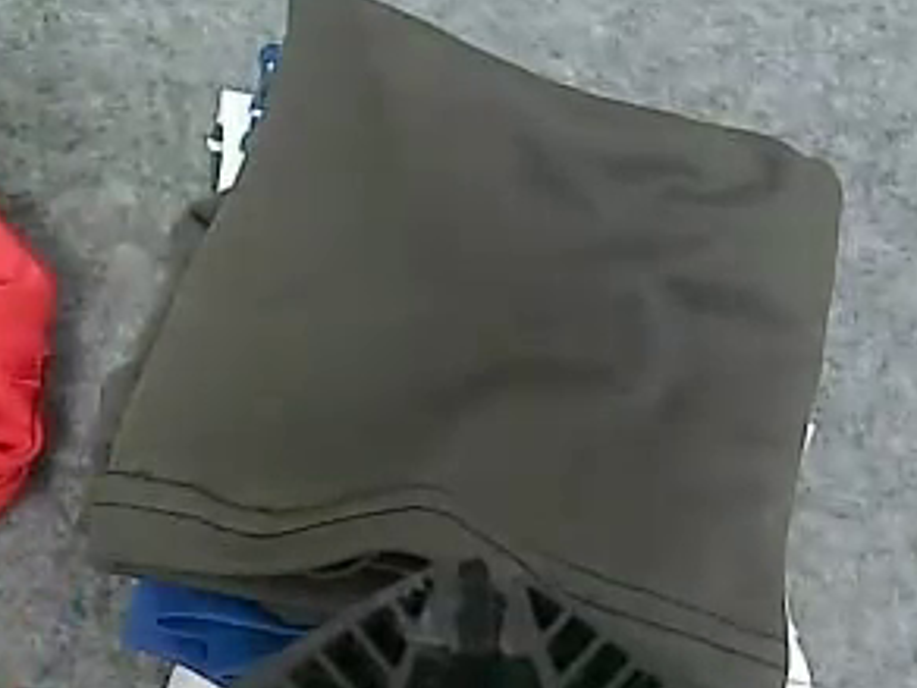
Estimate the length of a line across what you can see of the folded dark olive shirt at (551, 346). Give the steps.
Physical size ≈ 15.6 cm
Endpoints: (183, 268), (813, 403)
Size in the image = √((813 − 183)² + (403 − 268)²) = 644 px
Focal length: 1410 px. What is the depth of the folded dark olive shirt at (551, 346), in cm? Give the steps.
Distance from the camera = focal length × physical size ÷ size in the image = 1410 × 15.6 ÷ 644 = 34.2 cm
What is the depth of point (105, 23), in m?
0.385
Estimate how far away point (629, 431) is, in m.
0.340
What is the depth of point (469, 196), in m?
0.355
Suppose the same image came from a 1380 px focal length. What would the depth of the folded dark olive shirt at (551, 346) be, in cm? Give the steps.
Distance from the camera = focal length × physical size ÷ size in the image = 1380 × 15.6 ÷ 644 = 33.4 cm
